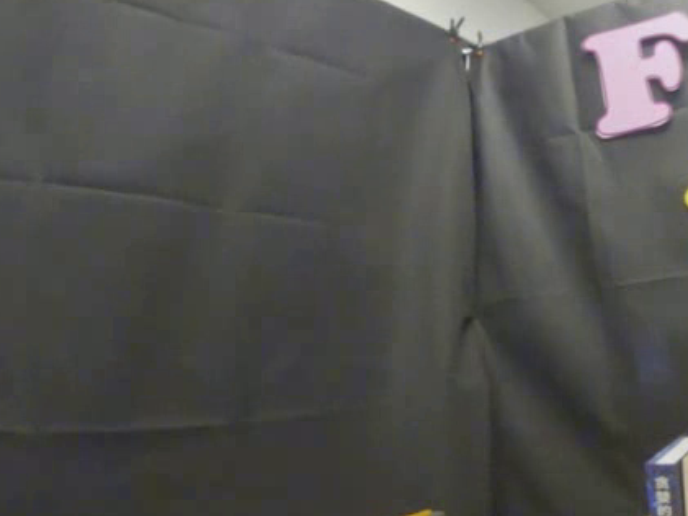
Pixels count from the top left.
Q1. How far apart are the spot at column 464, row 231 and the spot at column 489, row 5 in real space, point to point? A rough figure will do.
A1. Roughly 161 centimetres

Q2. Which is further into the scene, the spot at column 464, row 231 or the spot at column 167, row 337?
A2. The spot at column 464, row 231

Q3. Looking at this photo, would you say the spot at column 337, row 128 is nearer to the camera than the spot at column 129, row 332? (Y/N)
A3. N

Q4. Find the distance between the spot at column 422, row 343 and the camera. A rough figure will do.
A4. Roughly 105 centimetres

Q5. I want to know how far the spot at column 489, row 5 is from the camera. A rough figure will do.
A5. Roughly 213 centimetres

